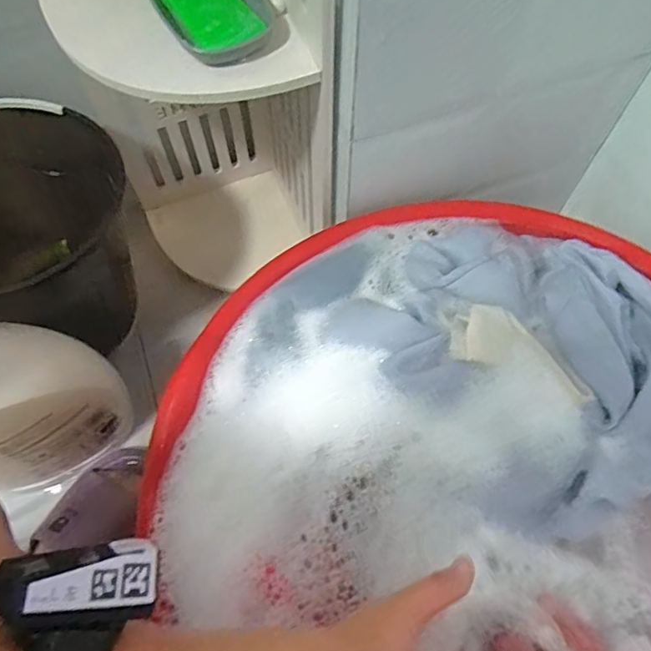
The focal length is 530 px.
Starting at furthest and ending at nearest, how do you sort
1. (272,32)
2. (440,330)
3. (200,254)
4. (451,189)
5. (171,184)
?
1. (200,254)
2. (171,184)
3. (451,189)
4. (440,330)
5. (272,32)

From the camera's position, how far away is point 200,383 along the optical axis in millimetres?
474

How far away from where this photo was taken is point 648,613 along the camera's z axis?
1.348ft

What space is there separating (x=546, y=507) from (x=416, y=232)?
27.8 centimetres

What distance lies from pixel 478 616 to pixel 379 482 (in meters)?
0.117

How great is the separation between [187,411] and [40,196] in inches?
15.92

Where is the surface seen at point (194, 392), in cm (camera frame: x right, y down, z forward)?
(-11.5, 5.9, 47.0)

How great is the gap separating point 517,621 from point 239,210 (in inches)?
25.50

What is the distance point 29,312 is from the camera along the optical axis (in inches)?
22.36

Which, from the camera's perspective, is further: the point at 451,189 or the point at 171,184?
the point at 171,184

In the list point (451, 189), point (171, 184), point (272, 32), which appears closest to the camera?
point (272, 32)

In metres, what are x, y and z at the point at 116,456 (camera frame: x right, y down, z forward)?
(-0.250, 0.155, 0.641)

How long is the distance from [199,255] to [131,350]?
0.689 feet

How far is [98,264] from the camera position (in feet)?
1.802

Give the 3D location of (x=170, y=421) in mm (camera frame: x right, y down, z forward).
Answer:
(-132, 81, 456)

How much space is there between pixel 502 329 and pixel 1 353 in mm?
440

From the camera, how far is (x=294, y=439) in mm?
455

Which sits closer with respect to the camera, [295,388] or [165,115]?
[295,388]

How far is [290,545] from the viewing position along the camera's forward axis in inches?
16.98

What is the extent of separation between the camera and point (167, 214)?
2.611ft

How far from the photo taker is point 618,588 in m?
0.416

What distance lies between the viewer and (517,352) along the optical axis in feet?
1.562

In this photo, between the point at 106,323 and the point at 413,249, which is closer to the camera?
the point at 413,249
